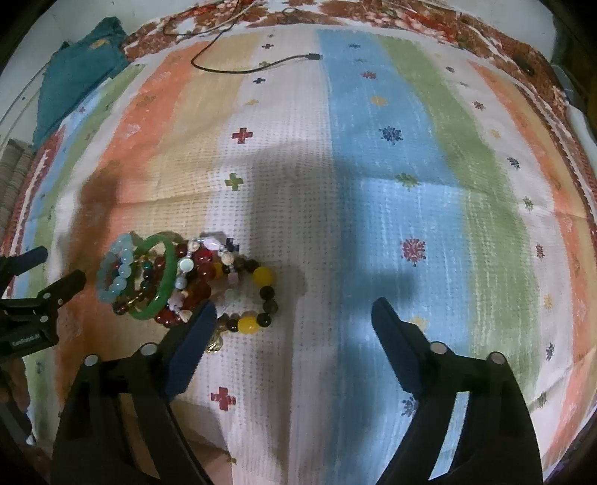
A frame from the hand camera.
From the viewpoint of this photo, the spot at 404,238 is 15.6 centimeters away.
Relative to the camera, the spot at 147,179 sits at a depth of 19.5 centimeters.
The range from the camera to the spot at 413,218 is 15.9 centimeters.
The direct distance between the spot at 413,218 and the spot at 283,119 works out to 15.2 centimeters.
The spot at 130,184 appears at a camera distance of 19.5 centimeters.
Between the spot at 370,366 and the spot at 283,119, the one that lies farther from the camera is the spot at 283,119.
